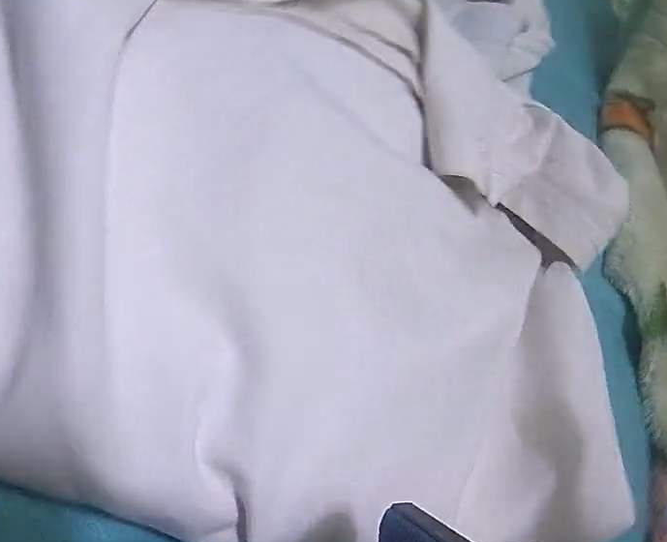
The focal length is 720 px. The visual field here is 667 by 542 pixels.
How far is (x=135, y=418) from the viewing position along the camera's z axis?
15.5 cm

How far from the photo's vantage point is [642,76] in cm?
51.2

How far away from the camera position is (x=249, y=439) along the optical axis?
0.573 feet

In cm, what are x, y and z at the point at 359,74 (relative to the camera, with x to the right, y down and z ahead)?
(1.1, -6.6, 23.9)

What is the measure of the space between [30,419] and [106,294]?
0.04 meters

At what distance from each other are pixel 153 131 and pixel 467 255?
11.8cm

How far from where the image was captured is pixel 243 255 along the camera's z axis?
19.2cm

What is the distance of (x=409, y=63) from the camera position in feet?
0.85

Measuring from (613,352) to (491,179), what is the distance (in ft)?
0.57

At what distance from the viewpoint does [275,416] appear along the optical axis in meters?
0.18

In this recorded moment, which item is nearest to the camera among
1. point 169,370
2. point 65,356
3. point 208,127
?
point 65,356

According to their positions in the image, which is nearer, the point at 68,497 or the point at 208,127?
the point at 68,497

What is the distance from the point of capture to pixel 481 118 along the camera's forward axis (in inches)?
10.70

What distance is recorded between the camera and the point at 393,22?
0.26 m

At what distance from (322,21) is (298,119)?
39 millimetres

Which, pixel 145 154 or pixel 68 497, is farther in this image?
pixel 145 154

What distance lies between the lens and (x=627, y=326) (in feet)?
1.35

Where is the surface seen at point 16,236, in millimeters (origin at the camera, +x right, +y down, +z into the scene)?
(-71, -9, 153)

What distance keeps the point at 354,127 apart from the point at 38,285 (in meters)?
0.12

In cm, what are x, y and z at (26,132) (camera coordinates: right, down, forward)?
(-7.3, -3.5, 16.2)

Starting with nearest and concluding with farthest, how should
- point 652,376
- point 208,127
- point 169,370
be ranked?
point 169,370 → point 208,127 → point 652,376

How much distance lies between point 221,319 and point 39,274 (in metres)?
0.05

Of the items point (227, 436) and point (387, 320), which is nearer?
point (227, 436)
